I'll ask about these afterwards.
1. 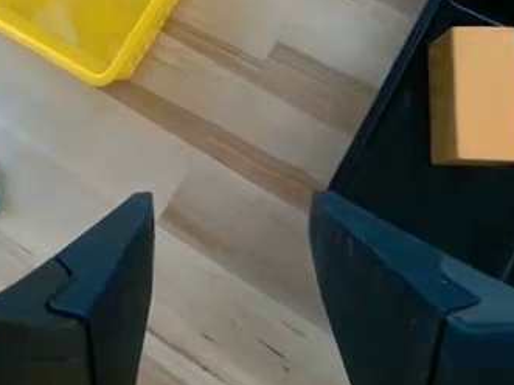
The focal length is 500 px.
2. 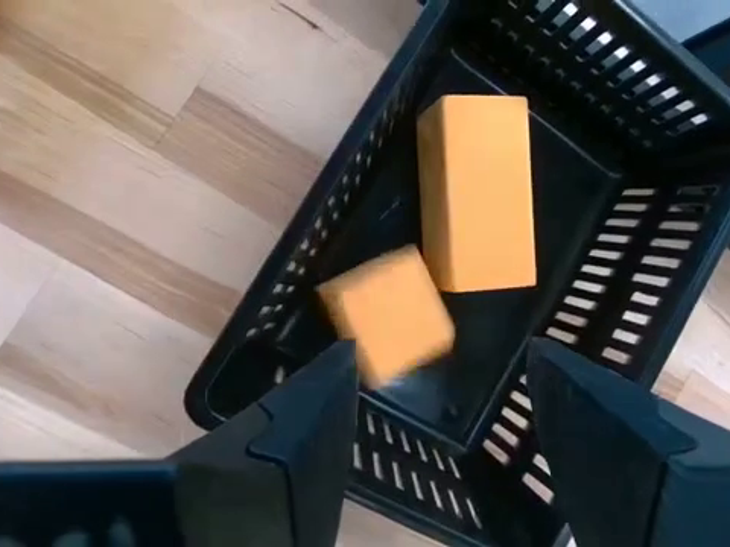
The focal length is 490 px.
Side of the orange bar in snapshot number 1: right.
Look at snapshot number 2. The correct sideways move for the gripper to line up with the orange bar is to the right.
